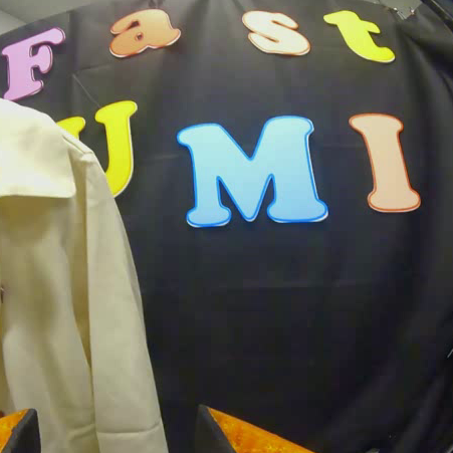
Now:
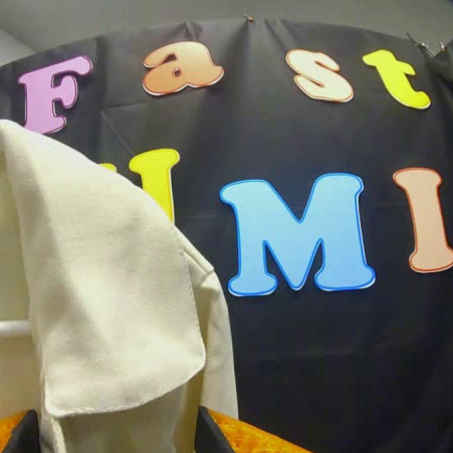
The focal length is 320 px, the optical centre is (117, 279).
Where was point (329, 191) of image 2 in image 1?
[280, 132]
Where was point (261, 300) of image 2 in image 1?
[217, 231]
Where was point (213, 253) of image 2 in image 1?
[171, 188]
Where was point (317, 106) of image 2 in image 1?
[272, 60]
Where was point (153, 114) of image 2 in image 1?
[118, 73]
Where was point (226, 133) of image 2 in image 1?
[183, 85]
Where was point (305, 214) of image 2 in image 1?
[256, 153]
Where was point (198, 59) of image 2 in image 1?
[158, 24]
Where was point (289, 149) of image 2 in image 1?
[244, 97]
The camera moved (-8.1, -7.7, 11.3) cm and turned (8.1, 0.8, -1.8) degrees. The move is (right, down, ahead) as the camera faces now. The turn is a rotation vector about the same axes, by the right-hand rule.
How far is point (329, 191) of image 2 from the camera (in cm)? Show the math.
In image 1: (280, 132)
Lens distortion: too large to triangulate
Depth ≈ 60.0 cm
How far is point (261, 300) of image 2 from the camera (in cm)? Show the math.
In image 1: (217, 231)
Lens distortion: too large to triangulate
Depth ≈ 66.3 cm
